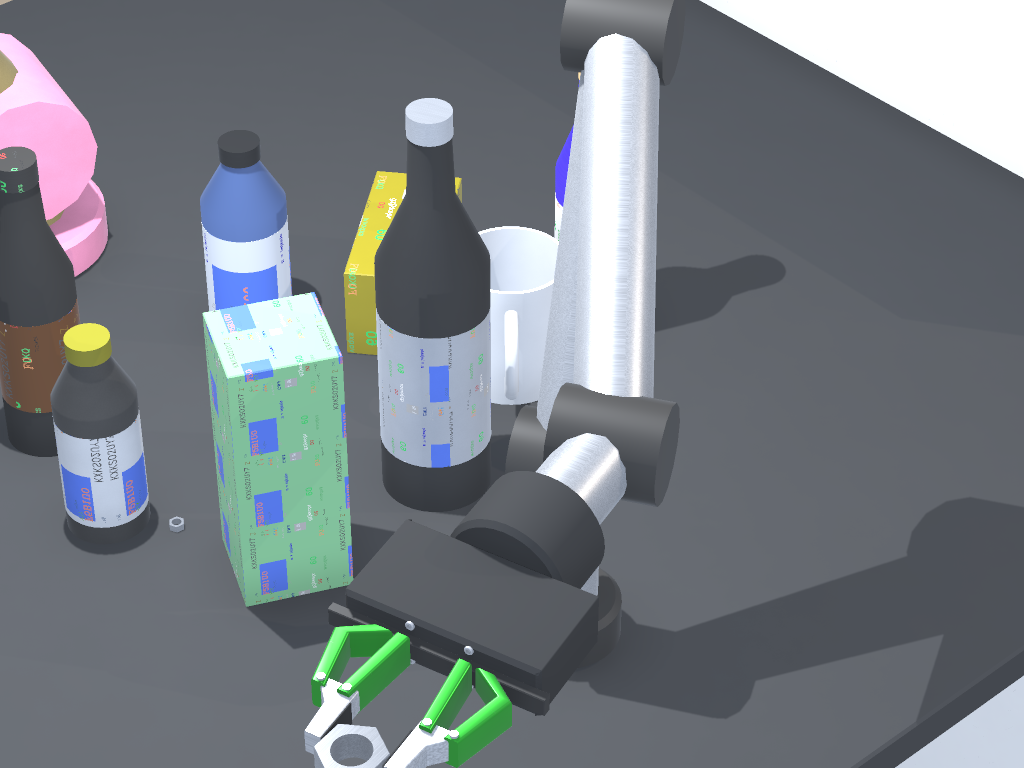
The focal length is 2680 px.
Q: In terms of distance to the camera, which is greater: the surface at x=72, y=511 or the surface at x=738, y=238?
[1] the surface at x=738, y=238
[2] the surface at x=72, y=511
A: 1
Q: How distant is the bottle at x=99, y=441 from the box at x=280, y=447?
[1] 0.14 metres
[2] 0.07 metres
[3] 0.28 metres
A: 1
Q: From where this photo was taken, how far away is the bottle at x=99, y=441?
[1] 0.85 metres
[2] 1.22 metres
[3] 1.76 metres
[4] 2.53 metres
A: 3
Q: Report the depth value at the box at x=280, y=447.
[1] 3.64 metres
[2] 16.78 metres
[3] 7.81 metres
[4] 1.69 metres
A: 4
